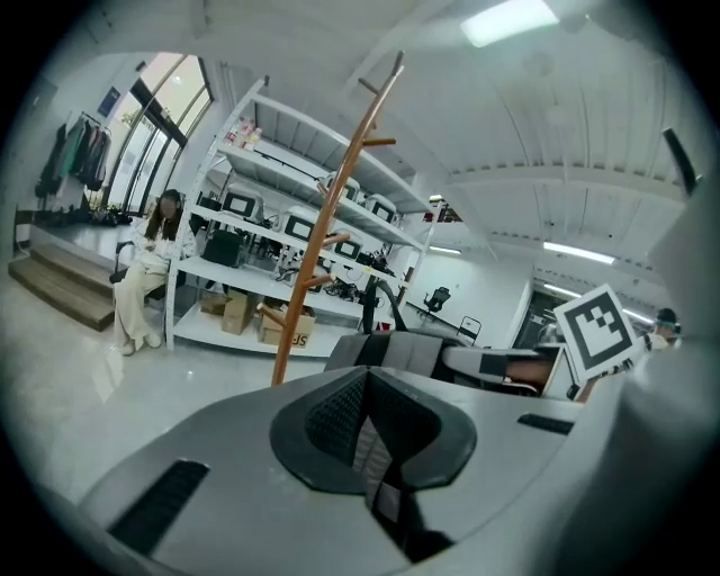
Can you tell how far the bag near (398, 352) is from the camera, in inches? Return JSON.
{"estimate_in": 7.9}
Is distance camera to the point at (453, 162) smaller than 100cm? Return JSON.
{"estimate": false}
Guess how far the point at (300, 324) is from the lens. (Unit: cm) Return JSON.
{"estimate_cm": 128.3}
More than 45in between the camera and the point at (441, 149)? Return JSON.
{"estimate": true}
